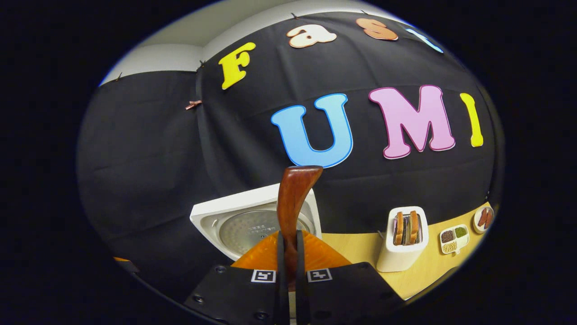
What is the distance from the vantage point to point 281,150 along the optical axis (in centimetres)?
60.5

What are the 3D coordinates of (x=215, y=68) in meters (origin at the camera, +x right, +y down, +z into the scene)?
(-0.417, -0.621, 0.555)

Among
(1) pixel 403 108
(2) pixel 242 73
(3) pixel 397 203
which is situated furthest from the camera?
(2) pixel 242 73

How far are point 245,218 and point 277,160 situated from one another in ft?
1.360

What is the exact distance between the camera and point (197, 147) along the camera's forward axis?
642 millimetres

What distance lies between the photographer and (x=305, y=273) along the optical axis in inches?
2.53

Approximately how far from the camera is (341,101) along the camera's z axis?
1.592 feet

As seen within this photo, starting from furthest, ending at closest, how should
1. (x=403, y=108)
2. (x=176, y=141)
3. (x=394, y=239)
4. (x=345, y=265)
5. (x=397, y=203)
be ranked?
(x=176, y=141) → (x=397, y=203) → (x=403, y=108) → (x=394, y=239) → (x=345, y=265)

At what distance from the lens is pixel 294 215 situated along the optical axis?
0.109 metres

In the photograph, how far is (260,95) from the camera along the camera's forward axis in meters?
0.564

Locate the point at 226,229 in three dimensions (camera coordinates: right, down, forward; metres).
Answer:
(-0.115, 0.135, 0.226)

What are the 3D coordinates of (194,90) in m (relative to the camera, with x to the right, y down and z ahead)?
(-0.542, -0.483, 0.588)

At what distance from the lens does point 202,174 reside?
665 mm

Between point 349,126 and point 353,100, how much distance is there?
11.8cm

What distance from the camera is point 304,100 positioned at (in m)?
0.545

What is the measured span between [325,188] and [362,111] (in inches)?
15.53

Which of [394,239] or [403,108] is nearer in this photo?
[394,239]

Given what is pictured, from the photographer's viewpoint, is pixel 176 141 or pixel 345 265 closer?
pixel 345 265

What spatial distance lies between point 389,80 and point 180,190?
1.257 metres

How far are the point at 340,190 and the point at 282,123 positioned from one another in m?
0.398

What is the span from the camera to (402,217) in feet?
0.909

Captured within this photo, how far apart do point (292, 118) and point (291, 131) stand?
0.205 ft
